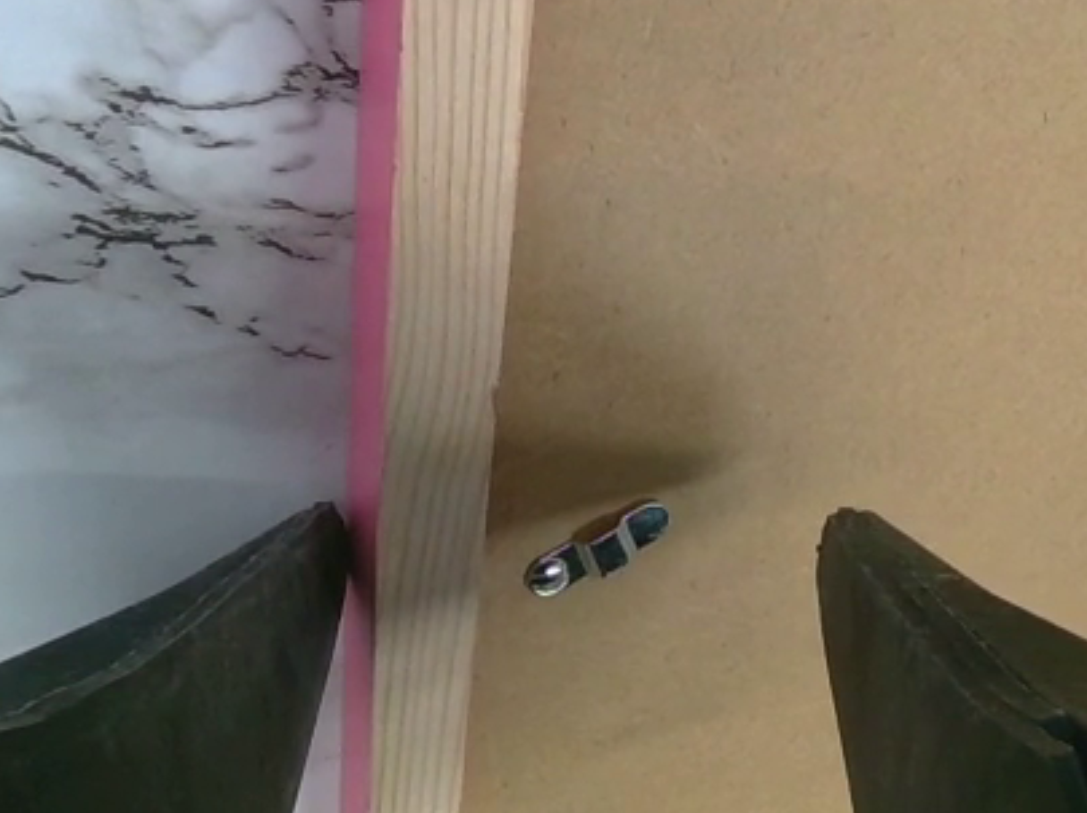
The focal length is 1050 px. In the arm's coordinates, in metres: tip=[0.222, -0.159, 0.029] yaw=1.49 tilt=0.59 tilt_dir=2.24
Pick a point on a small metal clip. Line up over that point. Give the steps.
Small metal clip: pixel (605, 546)
Going straight down, the gripper lands at: (548, 487)
Offset right in the image ≈ 0.009 m
Offset up in the image ≈ -0.013 m
Image right, in the arm's axes = (cos(yaw), sin(yaw)) = (cos(1.49), sin(1.49)) = (0.081, 0.997)
Image up, in the arm's axes = (-sin(yaw), cos(yaw)) = (-0.997, 0.081)
Move = offset right × image right + offset up × image up = 0.009 × (0.081, 0.997) + (-0.013) × (-0.997, 0.081) = (0.014, 0.008) m
Goal = tip + move = (0.222, -0.159) + (0.014, 0.008) = (0.236, -0.151) m
Distance to move = √(0.014² + 0.008²) = 0.016 m
Lined up to begin with (within 0.02 m)? 0.016 < 0.02, so yes
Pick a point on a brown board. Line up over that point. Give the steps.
Brown board: pixel (1005, 183)
Going straight down, the gripper lands at: (548, 487)
Offset right in the image ≈ 0.080 m
Offset up in the image ≈ 0.038 m
Image right, in the arm's axes = (cos(yaw), sin(yaw)) = (cos(1.49), sin(1.49)) = (0.081, 0.997)
Image up, in the arm's axes = (-sin(yaw), cos(yaw)) = (-0.997, 0.081)
Move = offset right × image right + offset up × image up = 0.080 × (0.081, 0.997) + 0.038 × (-0.997, 0.081) = (-0.031, 0.083) m
Goal = tip + move = (0.222, -0.159) + (-0.031, 0.083) = (0.191, -0.076) m
Distance to move = √((-0.031)² + 0.083²) = 0.089 m
Lined up to begin with (within 0.02 m)? 0.089 ≥ 0.02, so no
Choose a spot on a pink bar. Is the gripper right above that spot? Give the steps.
Pink bar: pixel (377, 285)
Going straight down, the gripper lands at: (548, 487)
Offset right in the image ≈ -0.022 m
Offset up in the image ≈ 0.038 m
Image right, in the arm's axes = (cos(yaw), sin(yaw)) = (cos(1.49), sin(1.49)) = (0.081, 0.997)
Image up, in the arm's axes = (-sin(yaw), cos(yaw)) = (-0.997, 0.081)
Move = offset right × image right + offset up × image up = -0.022 × (0.081, 0.997) + 0.038 × (-0.997, 0.081) = (-0.040, -0.019) m
Goal = tip + move = (0.222, -0.159) + (-0.040, -0.019) = (0.182, -0.178) m
Distance to move = √((-0.040)² + (-0.019)²) = 0.044 m
Lined up (within 0.02 m)? 0.044 ≥ 0.02, so no
